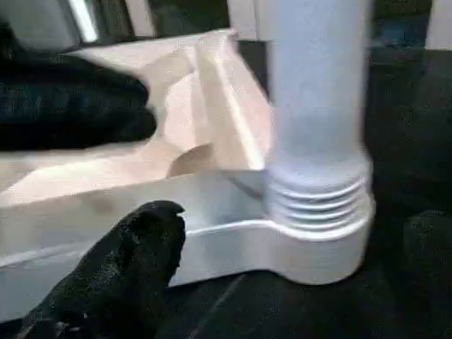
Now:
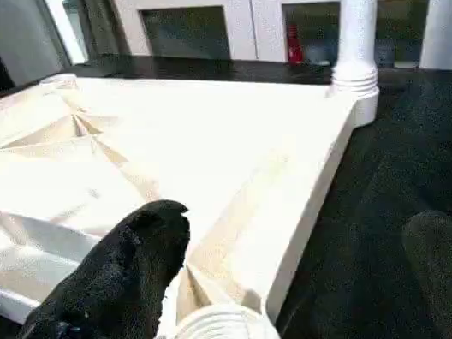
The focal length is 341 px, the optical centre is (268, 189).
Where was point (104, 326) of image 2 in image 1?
on the gripper
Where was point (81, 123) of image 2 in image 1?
hidden
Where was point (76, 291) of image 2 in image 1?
on the gripper
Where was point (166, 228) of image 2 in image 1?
on the gripper
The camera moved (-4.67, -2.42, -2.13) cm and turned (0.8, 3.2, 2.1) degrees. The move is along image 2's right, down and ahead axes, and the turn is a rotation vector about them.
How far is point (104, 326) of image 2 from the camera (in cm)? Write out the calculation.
Same point in image 1: it moves with the camera, so can't triangulate
Depth by eye: about 6.0 cm
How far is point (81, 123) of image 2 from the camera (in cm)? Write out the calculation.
Same point in image 1: hidden, so can't triangulate
Depth by eye: about 47.8 cm
